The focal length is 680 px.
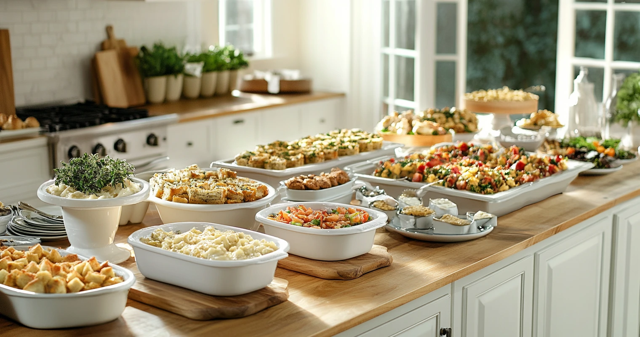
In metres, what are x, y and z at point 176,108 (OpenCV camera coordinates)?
(-1.03, -0.43, 4.86)

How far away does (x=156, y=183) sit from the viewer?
212 cm

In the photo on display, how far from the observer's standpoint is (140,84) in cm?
496

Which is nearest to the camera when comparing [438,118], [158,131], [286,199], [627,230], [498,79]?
[286,199]

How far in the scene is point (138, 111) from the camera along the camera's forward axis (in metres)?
4.38

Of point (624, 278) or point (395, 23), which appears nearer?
point (624, 278)

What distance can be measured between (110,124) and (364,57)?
2436mm

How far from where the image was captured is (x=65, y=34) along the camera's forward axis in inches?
182

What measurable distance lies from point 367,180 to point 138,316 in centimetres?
116

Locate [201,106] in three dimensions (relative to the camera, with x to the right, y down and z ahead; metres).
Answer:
(-0.86, -0.45, 4.95)

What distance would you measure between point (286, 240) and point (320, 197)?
39 cm

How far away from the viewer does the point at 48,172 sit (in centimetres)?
383

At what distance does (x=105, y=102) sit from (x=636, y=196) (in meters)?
3.47

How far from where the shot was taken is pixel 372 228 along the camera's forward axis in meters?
1.79

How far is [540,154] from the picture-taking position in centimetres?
290

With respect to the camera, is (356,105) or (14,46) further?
(356,105)

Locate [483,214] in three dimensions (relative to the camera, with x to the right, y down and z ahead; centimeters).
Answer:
(51, 14, 212)

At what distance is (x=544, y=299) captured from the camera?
2.27 m

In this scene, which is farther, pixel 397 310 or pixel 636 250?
pixel 636 250

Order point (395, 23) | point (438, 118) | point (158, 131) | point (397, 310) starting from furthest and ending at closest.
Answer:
1. point (395, 23)
2. point (158, 131)
3. point (438, 118)
4. point (397, 310)

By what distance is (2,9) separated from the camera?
4230mm

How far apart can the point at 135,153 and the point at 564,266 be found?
9.13ft

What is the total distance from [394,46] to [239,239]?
416 centimetres
